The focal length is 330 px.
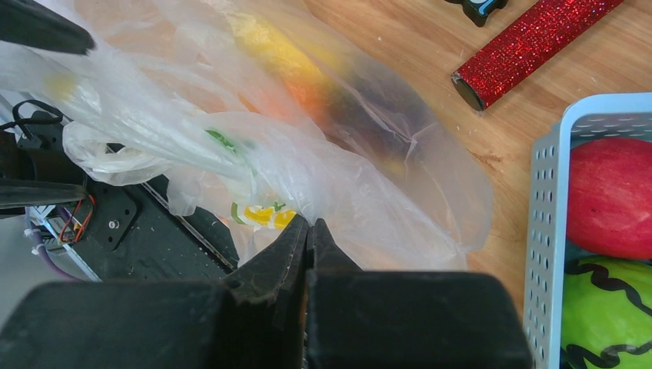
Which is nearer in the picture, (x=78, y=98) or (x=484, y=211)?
(x=78, y=98)

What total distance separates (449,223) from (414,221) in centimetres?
12.9

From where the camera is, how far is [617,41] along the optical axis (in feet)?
0.815

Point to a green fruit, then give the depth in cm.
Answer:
[607,316], 18.6 cm

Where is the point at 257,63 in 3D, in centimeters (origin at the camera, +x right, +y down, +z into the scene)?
(-5.2, -9.7, 26.7)

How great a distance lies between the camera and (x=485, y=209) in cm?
27.2

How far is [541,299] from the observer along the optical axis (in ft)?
0.701

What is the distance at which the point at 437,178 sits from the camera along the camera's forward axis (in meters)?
0.268

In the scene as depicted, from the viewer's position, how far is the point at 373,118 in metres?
0.273

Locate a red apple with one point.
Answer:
[610,193]

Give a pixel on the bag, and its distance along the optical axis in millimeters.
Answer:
[360,177], 150 millimeters

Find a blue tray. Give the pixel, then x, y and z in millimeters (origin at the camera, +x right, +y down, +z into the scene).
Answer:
(549, 200), at (147, 11, 213)

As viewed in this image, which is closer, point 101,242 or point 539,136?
point 539,136

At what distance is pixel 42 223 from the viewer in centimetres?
41.1

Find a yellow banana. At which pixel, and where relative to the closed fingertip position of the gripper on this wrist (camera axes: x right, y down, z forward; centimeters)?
(277, 49), offset (-3.1, -12.8, 12.2)

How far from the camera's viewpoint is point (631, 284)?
188mm

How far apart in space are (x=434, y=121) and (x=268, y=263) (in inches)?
9.05

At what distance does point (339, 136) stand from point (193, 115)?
142 mm

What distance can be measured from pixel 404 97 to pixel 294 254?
0.221 meters

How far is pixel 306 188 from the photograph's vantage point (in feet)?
0.460

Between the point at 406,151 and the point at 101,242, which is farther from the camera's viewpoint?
the point at 101,242

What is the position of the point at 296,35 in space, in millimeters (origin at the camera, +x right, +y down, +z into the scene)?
(-23, -128, 287)
